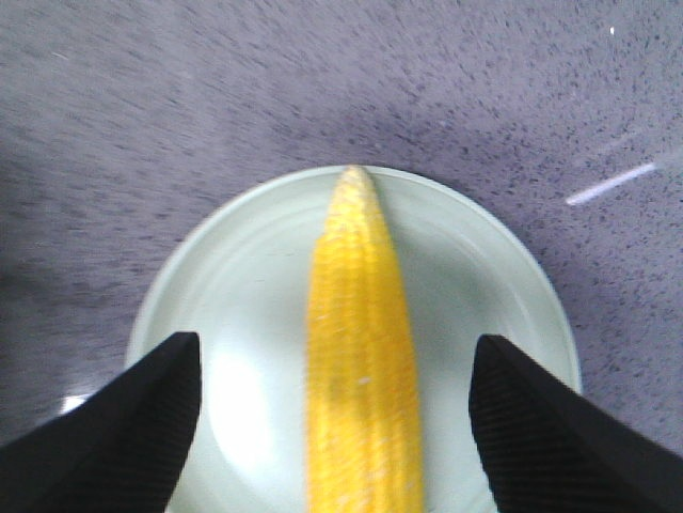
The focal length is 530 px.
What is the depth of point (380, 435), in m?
0.21
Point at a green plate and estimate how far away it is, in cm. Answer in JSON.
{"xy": [231, 285], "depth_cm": 24.5}
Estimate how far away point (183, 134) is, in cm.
26.3
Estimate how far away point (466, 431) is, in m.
0.25
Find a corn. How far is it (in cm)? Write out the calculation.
Pixel: (364, 456)
Opposite edges: (309, 340), (410, 339)
Span in pixels = sqrt((410 - 309)**2 + (340 - 339)**2) = 101 px
Actual span ~ 4.2 cm
Depth = focal length * actual span / span in pixels = 530 * 4.2 / 101 = 22.0 cm
